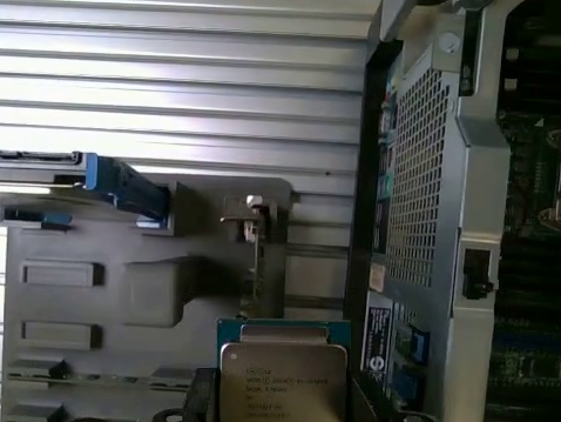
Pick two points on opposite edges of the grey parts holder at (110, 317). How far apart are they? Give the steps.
Actual span ≈ 20.8 cm
Opposite edges: (5, 305), (283, 305)
Span in pixels = 283 − 5 = 278 px
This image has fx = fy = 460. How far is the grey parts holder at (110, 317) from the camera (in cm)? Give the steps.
Distance = focal length × actual span / span in pixels = 460 × 20.8 / 278 = 34.4 cm
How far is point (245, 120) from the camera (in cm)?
34.4
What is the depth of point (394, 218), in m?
0.275
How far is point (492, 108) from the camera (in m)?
0.192
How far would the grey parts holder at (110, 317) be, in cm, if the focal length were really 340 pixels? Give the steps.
Distance = focal length × actual span / span in pixels = 340 × 20.8 / 278 = 25.4 cm
